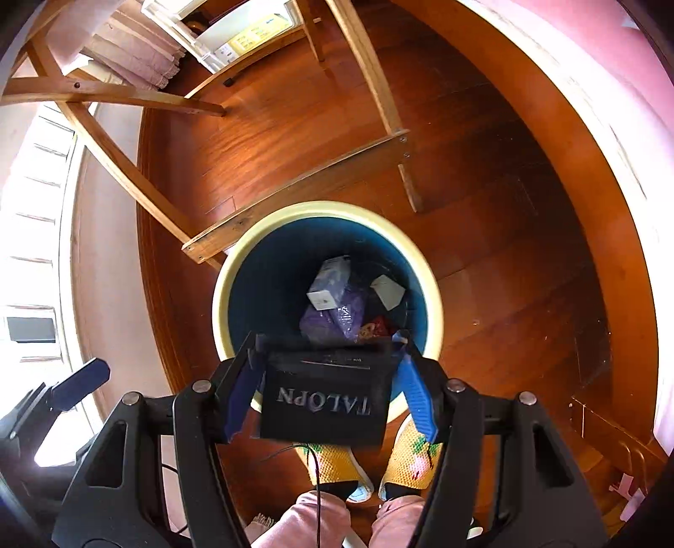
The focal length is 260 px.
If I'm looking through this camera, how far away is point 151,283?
58.6cm.
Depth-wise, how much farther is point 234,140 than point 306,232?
30.7cm.
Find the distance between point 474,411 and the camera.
6.1cm.
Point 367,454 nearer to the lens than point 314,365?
No.
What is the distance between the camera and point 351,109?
51.8cm.
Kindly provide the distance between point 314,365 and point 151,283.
68.4cm.
